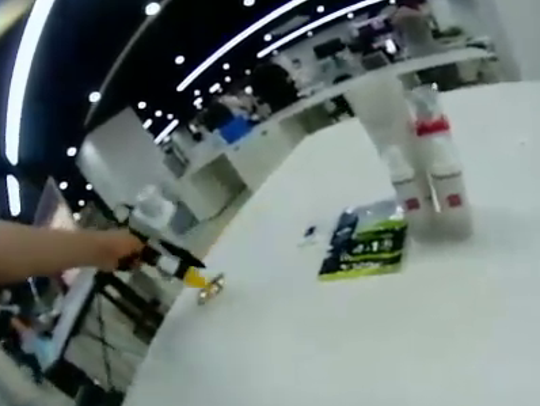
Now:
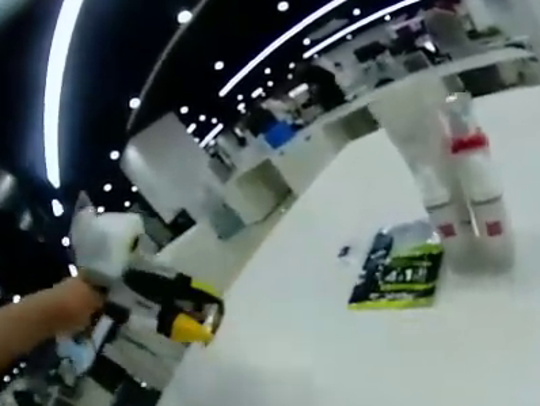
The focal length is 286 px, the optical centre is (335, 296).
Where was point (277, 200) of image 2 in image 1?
[232, 194]
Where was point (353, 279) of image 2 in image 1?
[321, 254]
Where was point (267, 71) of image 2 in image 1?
[226, 66]
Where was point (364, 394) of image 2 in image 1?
[341, 355]
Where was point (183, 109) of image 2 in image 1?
[141, 104]
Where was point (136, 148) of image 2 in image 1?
[93, 144]
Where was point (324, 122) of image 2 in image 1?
[281, 118]
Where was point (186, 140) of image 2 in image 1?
[142, 136]
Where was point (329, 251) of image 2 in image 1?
[295, 232]
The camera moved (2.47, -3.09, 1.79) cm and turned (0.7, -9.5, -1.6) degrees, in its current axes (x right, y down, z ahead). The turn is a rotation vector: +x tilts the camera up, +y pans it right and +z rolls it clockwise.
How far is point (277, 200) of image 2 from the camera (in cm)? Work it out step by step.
Match in image 1: (232, 194)
Lens distortion: too large to triangulate
Depth ≈ 372.3 cm
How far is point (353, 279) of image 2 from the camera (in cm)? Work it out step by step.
Match in image 1: (321, 254)
Lens distortion: small
Corrected for the turn = (321, 254) rotated by (-0.7, 9.5, 1.6) degrees = (370, 258)
Shift in y = 258 - 279 = -21 px
Pixels from centre = 258 - 296 = -38 px
Depth = (focal length · move down - pixels from centre · move ahead) / shift = (286 · (-3.09) - (-38) · 1.79) / (-21) = (-883.74 - (-68.02)) / (-21) = -815.72 / (-21) = 38.8 cm
